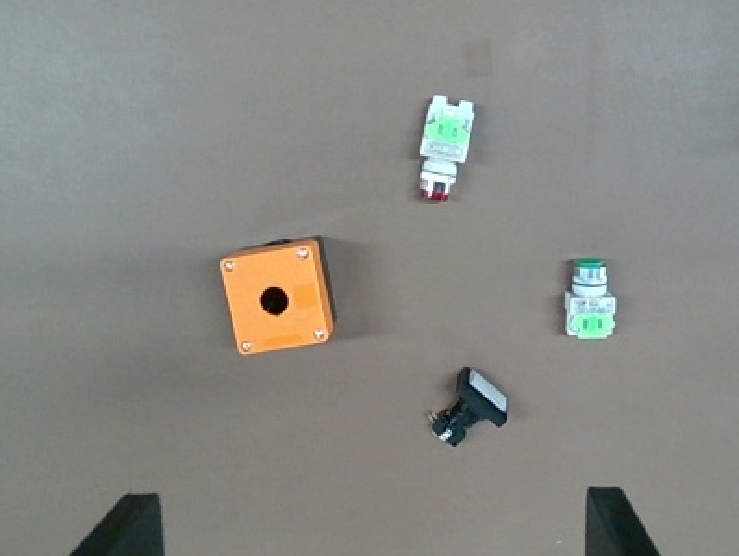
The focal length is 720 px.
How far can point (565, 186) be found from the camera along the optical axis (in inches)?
23.22

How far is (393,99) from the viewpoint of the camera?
58.7 centimetres

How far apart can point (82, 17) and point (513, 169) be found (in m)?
0.377

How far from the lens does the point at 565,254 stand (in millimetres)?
600

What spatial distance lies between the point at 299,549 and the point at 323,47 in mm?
442

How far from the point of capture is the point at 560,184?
23.23 inches

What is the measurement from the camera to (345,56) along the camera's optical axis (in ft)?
1.915

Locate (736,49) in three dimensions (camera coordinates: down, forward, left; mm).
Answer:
(-188, 559, -303)

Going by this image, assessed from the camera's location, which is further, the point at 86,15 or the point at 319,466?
the point at 319,466

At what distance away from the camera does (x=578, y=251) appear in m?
0.599

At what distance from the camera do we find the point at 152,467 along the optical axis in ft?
2.174

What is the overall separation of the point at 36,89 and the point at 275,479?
1.278ft

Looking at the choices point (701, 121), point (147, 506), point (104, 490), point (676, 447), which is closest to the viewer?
point (147, 506)

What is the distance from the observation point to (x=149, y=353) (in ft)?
2.109

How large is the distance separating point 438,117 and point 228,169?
0.594 feet

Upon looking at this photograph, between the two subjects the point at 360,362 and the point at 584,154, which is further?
the point at 360,362

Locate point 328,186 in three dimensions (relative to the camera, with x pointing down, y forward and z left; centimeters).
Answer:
(-7.7, 60.4, 3.3)

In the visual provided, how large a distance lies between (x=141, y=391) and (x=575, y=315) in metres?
0.380

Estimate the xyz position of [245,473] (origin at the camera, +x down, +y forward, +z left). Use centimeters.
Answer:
(17.3, 65.7, 10.9)

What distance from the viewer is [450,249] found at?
0.607 m

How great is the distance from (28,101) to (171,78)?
12.1 centimetres

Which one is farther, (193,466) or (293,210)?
(193,466)

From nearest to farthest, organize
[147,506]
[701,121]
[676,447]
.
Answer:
[147,506]
[701,121]
[676,447]
